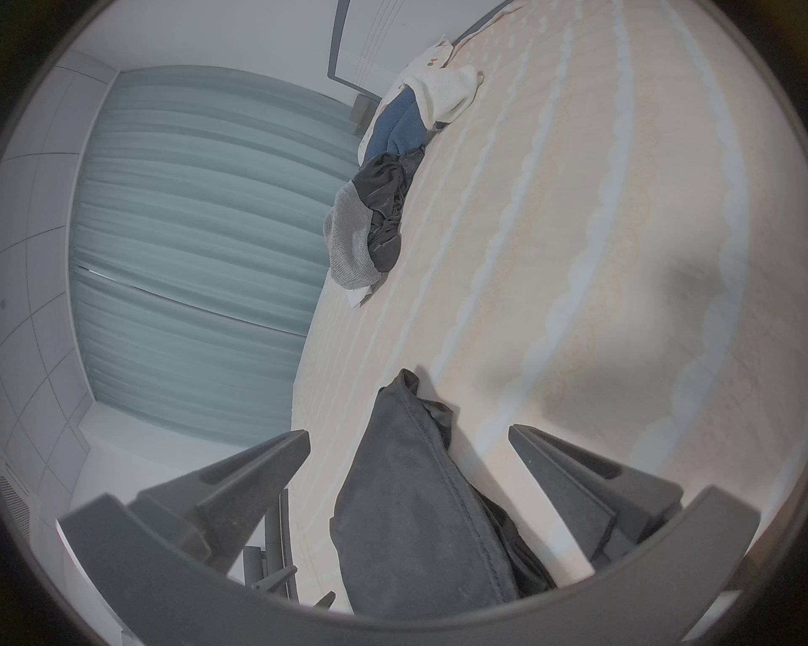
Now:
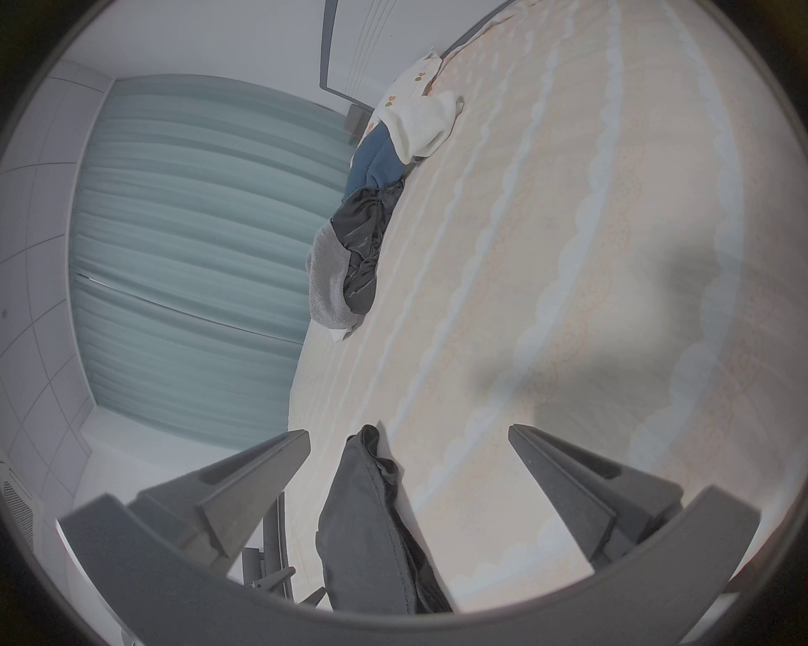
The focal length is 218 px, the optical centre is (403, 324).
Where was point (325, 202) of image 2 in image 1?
[332, 191]
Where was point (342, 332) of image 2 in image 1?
[362, 293]
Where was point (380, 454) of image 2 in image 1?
[424, 398]
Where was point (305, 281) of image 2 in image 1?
[311, 271]
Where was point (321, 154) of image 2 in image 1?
[328, 144]
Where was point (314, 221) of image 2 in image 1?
[321, 209]
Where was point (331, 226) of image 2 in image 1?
[353, 185]
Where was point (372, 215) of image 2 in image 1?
[394, 177]
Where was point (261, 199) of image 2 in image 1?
[267, 189]
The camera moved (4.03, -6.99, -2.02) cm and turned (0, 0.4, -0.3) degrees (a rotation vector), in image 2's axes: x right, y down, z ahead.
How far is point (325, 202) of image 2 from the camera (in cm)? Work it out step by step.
Same point in image 1: (332, 191)
Lens distortion: too large to triangulate
Depth ≈ 132.5 cm
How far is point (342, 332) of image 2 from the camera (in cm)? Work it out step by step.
Same point in image 1: (362, 293)
Lens distortion: small
With the camera's turn undone = (362, 293) rotated by (0, -0.4, 0.3) degrees = (361, 293)
Parallax in y = 293 - 332 = -39 px
Pixels from centre = 293 - 324 = -31 px
Depth = (focal length · move down - pixels from centre · move ahead) / parallax = (218 · (-6.99) - (-31) · (-2.02)) / (-39) = (-1523.82 - 62.62) / (-39) = -1586.44 / (-39) = 40.7 cm
